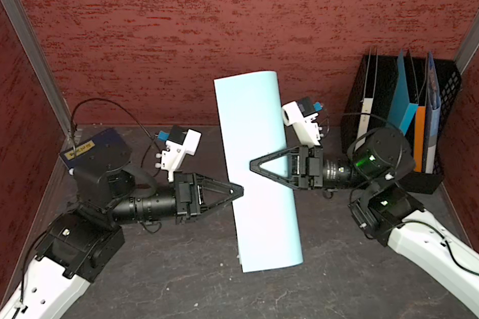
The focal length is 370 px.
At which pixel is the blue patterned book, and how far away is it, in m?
(432, 108), 0.867 m
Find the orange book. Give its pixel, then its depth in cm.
(419, 139), 93.7 cm
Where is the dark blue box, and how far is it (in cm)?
(105, 154), 46.6 cm
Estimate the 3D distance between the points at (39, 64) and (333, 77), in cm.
85.9
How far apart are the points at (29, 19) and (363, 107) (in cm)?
88.6
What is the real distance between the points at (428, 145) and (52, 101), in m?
1.091
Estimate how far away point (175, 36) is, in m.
1.003
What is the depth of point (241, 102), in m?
0.570
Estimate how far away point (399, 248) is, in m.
0.532
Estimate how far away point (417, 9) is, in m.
0.944
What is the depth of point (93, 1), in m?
0.922
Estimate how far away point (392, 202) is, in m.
0.554
